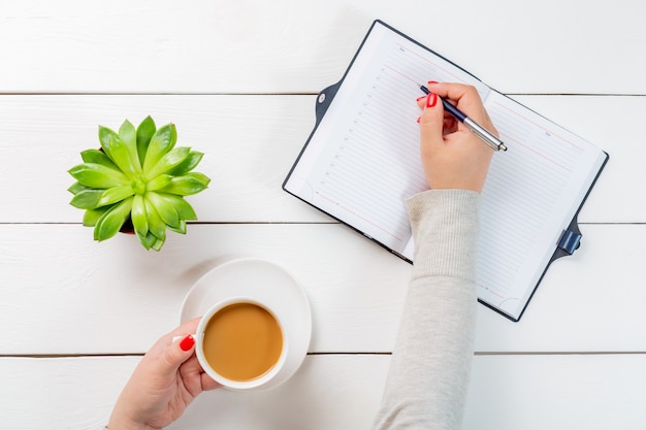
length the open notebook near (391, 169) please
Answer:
I'd guess 329 millimetres.
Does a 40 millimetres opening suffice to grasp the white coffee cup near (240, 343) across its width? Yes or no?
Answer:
no
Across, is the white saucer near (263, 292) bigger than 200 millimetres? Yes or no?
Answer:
no
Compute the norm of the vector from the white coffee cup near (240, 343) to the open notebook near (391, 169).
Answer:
They're about 256 millimetres apart.
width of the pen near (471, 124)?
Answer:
Maybe 9 millimetres.
